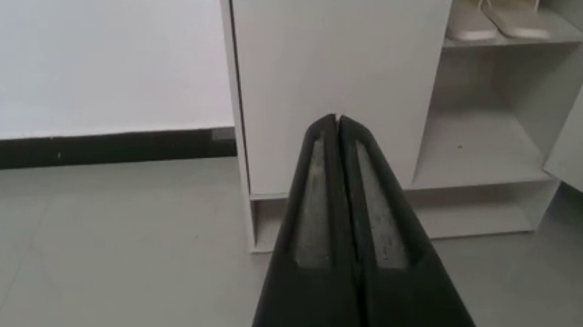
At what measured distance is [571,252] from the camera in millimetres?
714

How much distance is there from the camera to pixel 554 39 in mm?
561

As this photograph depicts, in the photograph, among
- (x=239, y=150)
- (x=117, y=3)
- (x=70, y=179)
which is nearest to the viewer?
(x=239, y=150)

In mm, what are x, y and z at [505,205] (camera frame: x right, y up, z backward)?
(361, -71, -758)

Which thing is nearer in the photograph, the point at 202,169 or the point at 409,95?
the point at 409,95

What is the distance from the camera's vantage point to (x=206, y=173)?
0.843 meters

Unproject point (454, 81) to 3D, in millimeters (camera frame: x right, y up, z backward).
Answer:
(292, 147, -799)

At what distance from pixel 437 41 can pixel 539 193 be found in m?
0.369

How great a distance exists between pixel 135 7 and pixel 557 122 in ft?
2.119

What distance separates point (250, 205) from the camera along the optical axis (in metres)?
0.621

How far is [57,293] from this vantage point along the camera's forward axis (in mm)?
674

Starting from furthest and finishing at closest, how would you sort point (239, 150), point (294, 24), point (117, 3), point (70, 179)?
point (70, 179) > point (117, 3) > point (239, 150) > point (294, 24)

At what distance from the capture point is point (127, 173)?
0.845 m

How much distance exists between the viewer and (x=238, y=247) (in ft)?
2.381

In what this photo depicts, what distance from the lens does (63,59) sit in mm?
727

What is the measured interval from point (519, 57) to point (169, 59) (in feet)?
1.869

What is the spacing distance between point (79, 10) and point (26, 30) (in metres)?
0.092

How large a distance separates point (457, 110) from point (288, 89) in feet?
1.292

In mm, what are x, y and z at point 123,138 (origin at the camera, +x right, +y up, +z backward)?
(-307, 47, -827)

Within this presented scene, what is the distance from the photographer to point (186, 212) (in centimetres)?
78.0

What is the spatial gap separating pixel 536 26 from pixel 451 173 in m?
0.227

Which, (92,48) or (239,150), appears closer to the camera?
(239,150)
